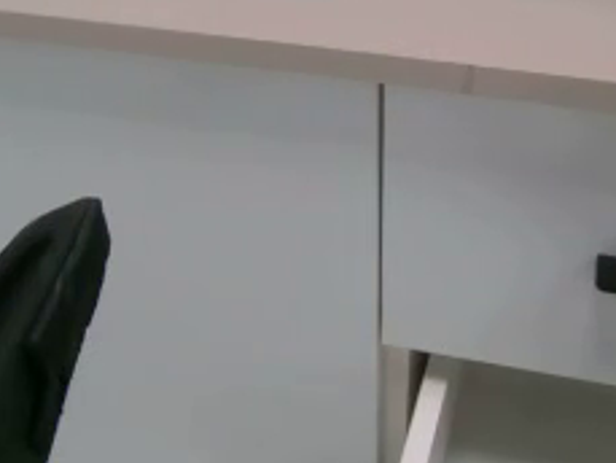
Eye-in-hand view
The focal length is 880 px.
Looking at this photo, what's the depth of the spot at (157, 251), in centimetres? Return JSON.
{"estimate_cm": 63.0}

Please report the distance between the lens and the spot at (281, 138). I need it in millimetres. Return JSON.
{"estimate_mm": 539}

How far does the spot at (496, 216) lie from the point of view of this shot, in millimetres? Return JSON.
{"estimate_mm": 530}

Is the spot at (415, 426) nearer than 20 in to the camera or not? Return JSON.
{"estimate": false}

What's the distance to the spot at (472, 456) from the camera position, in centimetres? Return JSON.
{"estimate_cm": 75.1}

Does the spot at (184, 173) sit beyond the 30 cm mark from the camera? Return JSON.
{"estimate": true}

